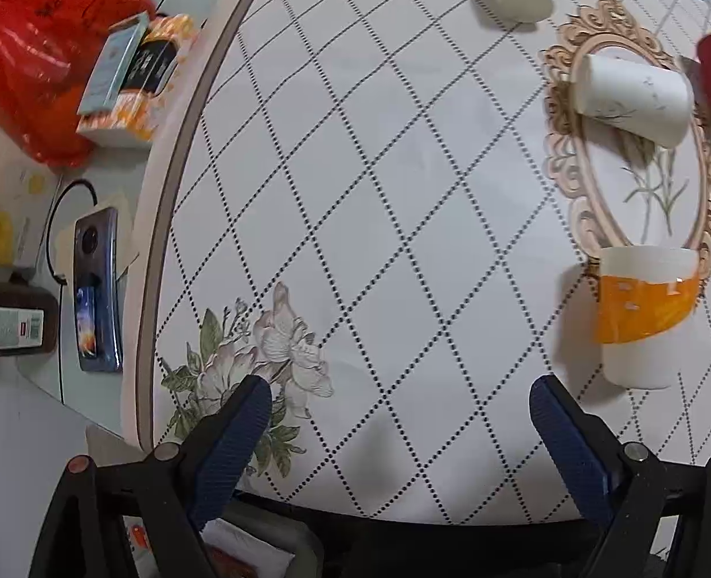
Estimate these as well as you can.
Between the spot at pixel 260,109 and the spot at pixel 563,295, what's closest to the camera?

The spot at pixel 563,295.

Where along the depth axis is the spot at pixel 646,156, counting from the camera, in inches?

Approximately 8.1 inches.

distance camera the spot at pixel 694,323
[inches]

Approximately 7.5 inches.

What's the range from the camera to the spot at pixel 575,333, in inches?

Approximately 8.4 inches.

